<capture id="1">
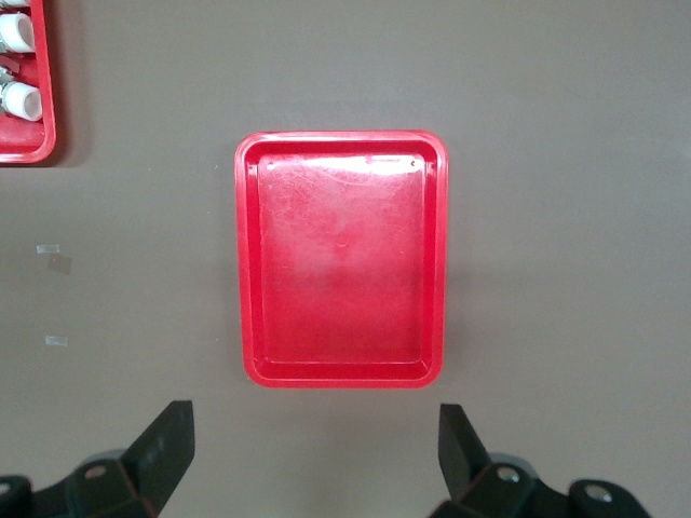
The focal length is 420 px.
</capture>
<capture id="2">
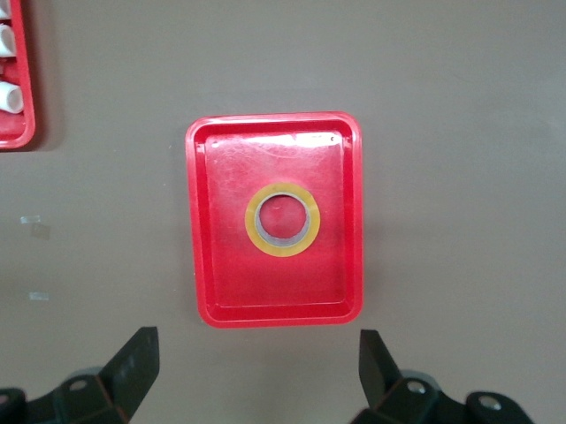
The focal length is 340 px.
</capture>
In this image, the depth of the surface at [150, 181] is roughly five hundred fifty millimetres.
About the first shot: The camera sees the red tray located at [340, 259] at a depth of five hundred sixty-one millimetres.
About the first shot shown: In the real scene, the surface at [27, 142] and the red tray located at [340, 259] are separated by four hundred thirty-six millimetres, point to point.
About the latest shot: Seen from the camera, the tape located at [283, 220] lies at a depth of five hundred fifty-seven millimetres.
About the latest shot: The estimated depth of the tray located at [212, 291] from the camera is five hundred sixty-two millimetres.
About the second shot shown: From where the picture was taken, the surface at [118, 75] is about five hundred twenty-nine millimetres away.
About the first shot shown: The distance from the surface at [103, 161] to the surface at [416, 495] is six hundred forty-four millimetres.
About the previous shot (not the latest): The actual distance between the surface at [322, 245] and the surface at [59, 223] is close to three hundred sixty millimetres.
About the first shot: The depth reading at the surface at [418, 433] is five hundred ninety-six millimetres.
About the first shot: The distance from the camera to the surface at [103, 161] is five hundred fifty-one millimetres.
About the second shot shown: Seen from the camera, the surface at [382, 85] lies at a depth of five hundred thirty-one millimetres.
